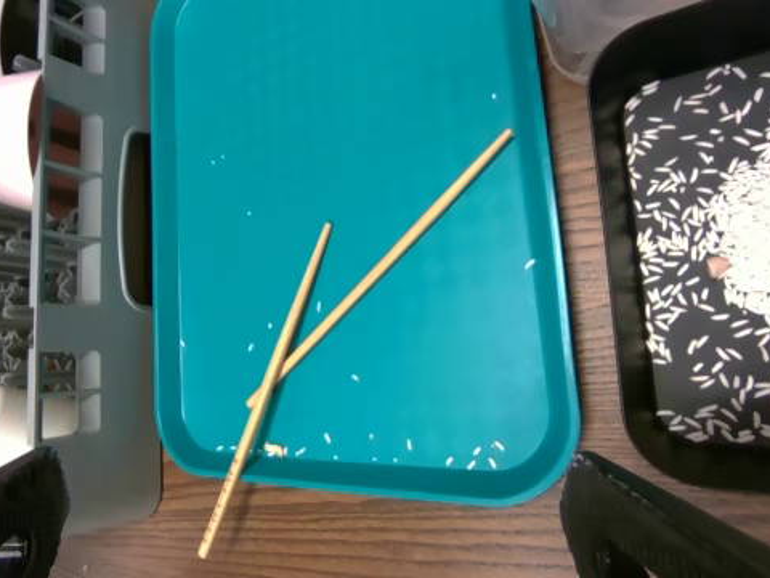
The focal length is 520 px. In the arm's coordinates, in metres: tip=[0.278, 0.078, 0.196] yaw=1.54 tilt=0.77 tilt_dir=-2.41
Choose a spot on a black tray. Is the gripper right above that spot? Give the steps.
Black tray: at (721, 31)
Going straight down, the gripper lands at: (536, 391)
Offset right in the picture ≈ 0.080 m
Offset up in the picture ≈ 0.152 m
Picture right, in the arm's axes = (cos(yaw), sin(yaw)) = (cos(1.54), sin(1.54)) = (0.031, 1.000)
Picture up, in the arm's axes = (-sin(yaw), cos(yaw)) = (-1.000, 0.031)
Move = offset right * picture right + offset up * picture up = 0.080 * (0.031, 1.000) + 0.152 * (-1.000, 0.031) = (-0.150, 0.085) m
Goal = tip + move = (0.278, 0.078) + (-0.150, 0.085) = (0.128, 0.163) m
Distance to move = sqrt((-0.150)^2 + 0.085^2) = 0.172 m
Lined up (within 0.02 m)? 0.172 >= 0.02, so no
